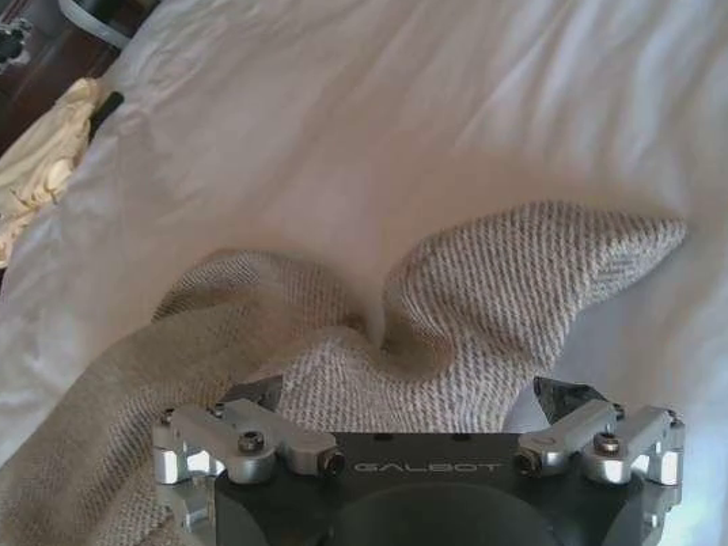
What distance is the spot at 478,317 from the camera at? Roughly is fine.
around 26 cm
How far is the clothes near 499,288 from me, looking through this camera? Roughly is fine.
around 26 cm
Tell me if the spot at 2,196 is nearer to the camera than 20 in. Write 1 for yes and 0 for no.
0
